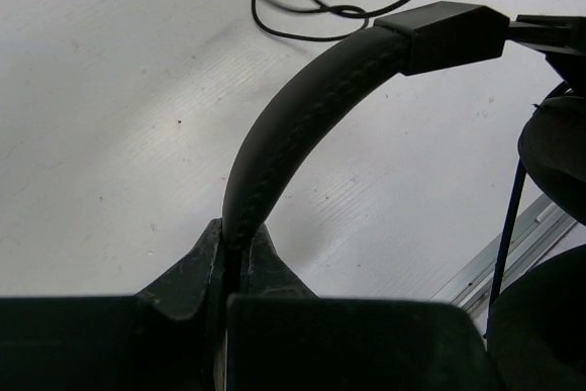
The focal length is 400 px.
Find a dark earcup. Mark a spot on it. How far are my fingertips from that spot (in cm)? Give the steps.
Where the fingertips would meet: at (240, 231), depth ~ 14.9 cm
Dark earcup: at (553, 136), depth ~ 11.3 cm
Forward = object depth - fingertip depth = 11.3 - 14.9 = -3.6 cm
Right of the fingertips ~ 9.1 cm
Down from the fingertips ~ -3.1 cm
Total distance = sqrt(forward**2 + right**2 + down**2) = sqrt((-3.6)**2 + 9.1**2 + (-3.1)**2) = 10.3 cm
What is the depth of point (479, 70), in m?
0.369
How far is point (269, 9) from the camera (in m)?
0.328
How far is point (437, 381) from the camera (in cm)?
3.1
